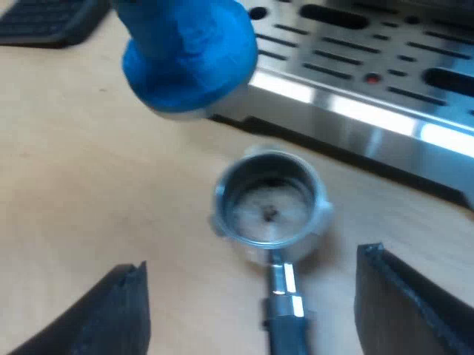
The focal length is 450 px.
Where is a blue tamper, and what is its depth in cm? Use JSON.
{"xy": [189, 59], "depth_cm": 14.9}
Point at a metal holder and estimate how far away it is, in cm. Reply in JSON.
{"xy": [268, 203], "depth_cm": 26.2}
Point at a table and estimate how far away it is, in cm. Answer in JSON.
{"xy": [89, 192], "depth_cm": 35.0}
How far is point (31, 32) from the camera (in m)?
0.479
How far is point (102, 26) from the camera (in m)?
0.489
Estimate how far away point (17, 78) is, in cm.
45.6
